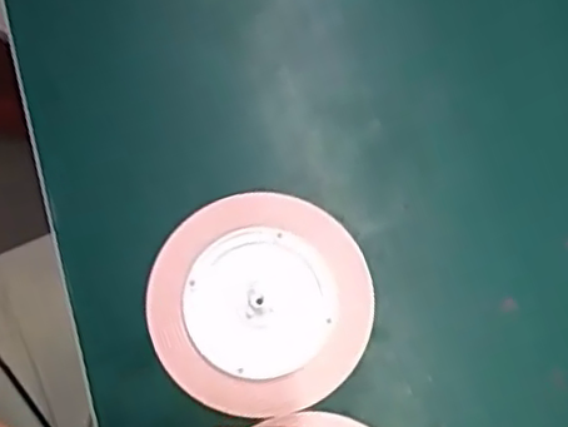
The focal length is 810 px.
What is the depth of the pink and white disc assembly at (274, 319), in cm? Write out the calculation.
Edges: (144, 305), (375, 305)
Actual size ~ 10.5 cm
Size in the image = 375 - 144 = 231 px
Distance = focal length * actual size / size in the image = 810 * 10.5 / 231 = 36.8 cm
